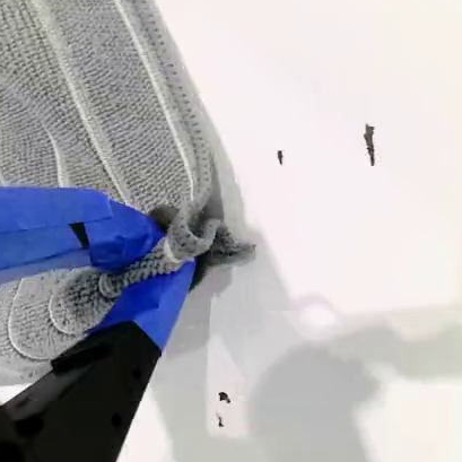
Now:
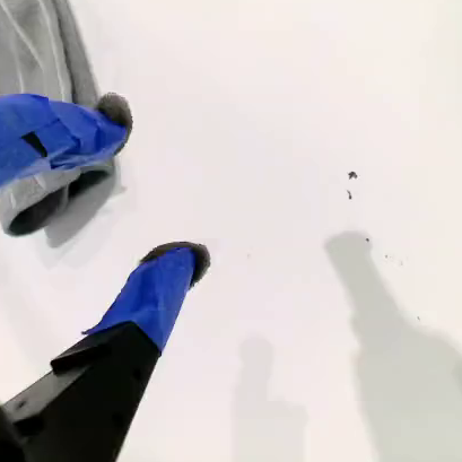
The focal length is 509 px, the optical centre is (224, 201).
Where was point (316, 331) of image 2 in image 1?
out of view
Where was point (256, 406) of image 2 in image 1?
out of view
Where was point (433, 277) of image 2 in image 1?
out of view
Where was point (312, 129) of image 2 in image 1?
hidden
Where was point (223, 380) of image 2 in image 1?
out of view
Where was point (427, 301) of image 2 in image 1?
out of view
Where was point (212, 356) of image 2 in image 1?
out of view
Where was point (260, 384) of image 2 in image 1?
out of view
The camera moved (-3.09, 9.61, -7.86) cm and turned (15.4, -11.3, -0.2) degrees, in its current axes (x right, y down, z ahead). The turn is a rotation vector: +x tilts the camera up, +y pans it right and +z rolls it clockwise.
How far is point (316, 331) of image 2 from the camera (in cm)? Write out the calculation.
In image 1: out of view, so can't triangulate
Depth ≈ 21.7 cm
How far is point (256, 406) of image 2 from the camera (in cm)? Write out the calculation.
In image 1: out of view, so can't triangulate
Depth ≈ 23.3 cm
